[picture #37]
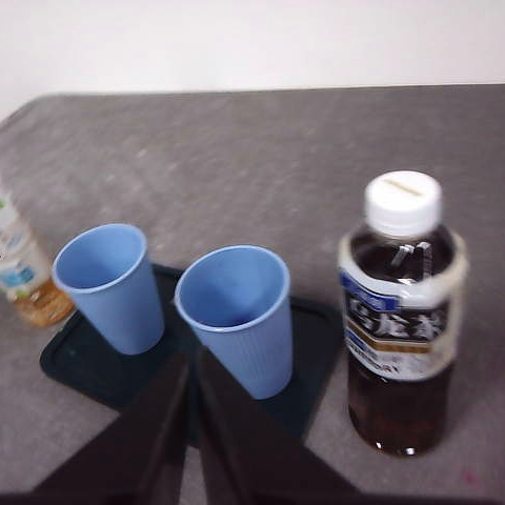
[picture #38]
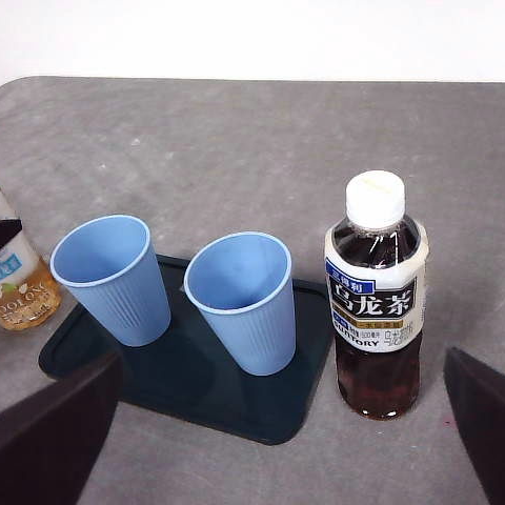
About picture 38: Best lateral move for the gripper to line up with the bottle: right.
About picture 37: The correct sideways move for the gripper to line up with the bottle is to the right.
